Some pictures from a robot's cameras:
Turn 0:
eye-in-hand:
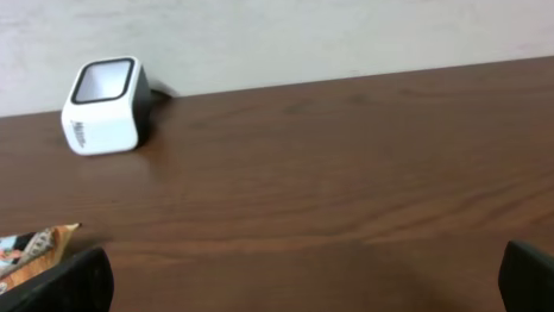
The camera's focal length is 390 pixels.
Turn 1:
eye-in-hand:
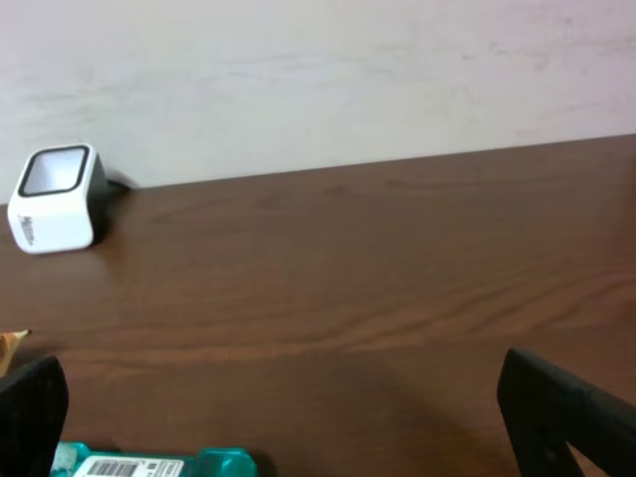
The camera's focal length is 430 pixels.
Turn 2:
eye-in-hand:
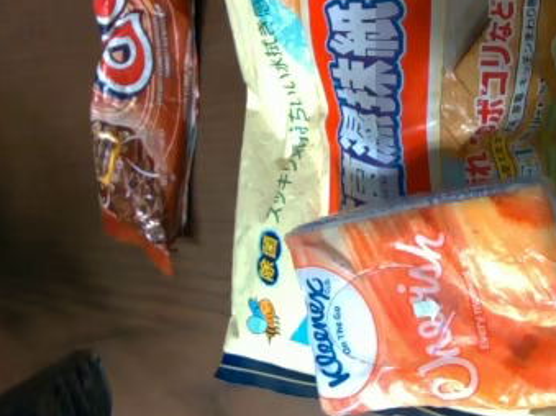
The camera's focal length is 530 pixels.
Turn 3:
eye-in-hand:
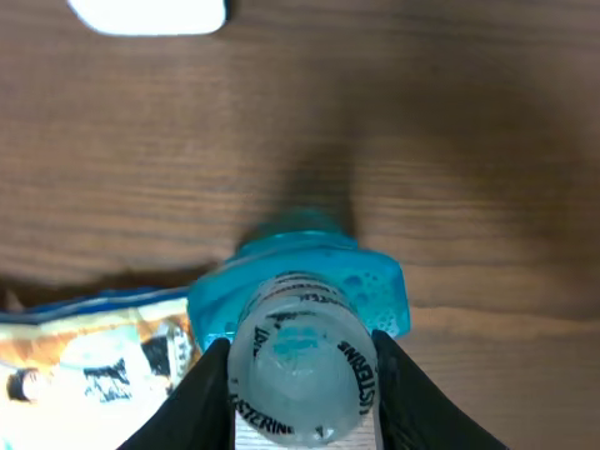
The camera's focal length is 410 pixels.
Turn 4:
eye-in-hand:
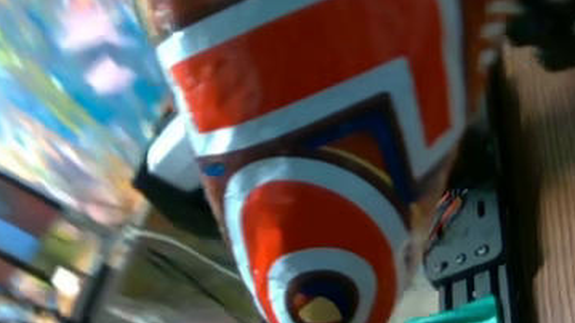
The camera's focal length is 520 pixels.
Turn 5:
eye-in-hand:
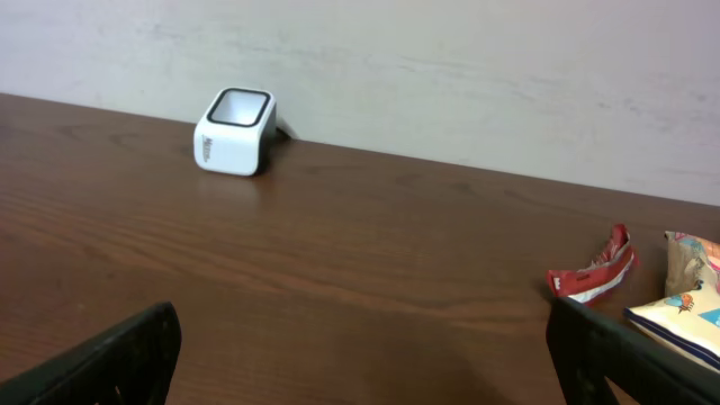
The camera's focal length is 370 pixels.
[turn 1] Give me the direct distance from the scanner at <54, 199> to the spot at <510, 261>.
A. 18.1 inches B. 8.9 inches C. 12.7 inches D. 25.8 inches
A
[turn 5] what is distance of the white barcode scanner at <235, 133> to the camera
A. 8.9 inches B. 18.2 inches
B
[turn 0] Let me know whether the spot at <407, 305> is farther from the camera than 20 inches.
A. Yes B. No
B
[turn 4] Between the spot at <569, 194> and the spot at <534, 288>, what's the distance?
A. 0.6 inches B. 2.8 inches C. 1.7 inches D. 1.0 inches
B
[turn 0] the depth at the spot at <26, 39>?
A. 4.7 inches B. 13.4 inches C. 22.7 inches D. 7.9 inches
C
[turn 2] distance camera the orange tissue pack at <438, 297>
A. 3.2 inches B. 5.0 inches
B
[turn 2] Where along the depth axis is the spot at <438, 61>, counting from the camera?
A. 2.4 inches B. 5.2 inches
B
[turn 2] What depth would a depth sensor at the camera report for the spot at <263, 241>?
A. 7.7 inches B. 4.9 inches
A
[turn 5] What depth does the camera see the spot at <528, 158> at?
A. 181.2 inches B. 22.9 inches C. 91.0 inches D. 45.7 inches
B
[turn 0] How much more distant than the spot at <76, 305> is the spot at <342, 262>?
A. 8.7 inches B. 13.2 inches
A
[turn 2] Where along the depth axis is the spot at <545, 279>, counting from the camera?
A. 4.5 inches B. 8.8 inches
A
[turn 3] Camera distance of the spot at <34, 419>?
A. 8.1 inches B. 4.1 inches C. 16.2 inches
A
